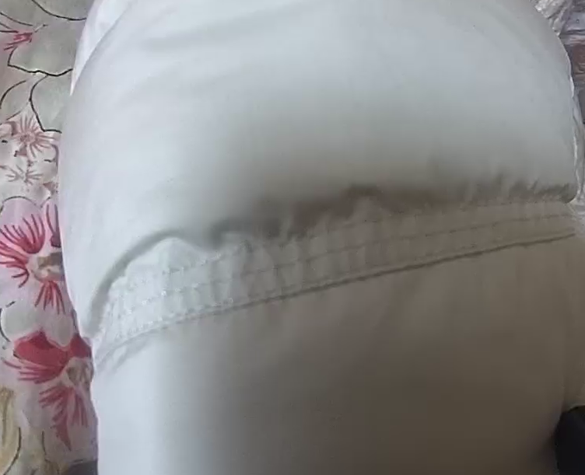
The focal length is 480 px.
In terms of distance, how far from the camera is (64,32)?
0.524 ft

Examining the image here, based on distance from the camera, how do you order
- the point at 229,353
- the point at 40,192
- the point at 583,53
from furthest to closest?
the point at 583,53, the point at 40,192, the point at 229,353

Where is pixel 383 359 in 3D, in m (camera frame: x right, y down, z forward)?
(0.016, 0.021, 0.080)

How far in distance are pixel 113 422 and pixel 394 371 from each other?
0.052m

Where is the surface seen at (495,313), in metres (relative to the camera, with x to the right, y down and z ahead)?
(0.041, 0.015, 0.089)

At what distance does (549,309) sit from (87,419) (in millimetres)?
122

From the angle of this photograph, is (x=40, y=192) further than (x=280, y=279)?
Yes

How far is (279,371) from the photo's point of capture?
7.5cm

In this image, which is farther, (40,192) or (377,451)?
(40,192)

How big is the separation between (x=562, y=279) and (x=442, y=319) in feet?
0.121

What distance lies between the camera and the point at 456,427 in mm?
82

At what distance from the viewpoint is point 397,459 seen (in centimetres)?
7.7

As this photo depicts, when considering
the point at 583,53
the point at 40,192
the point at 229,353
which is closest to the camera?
the point at 229,353

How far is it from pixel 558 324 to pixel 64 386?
12.7 cm

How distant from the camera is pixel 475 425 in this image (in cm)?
8.3

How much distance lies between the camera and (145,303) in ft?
0.259

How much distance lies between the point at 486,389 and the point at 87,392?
0.341 ft

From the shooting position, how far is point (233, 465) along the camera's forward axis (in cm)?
7.0

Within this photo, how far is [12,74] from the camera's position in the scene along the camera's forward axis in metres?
0.137

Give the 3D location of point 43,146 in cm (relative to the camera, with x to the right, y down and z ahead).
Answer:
(-8.2, -3.1, 14.0)

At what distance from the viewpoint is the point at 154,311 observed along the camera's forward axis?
7.8cm

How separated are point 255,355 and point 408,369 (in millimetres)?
27

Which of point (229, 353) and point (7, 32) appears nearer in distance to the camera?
point (229, 353)
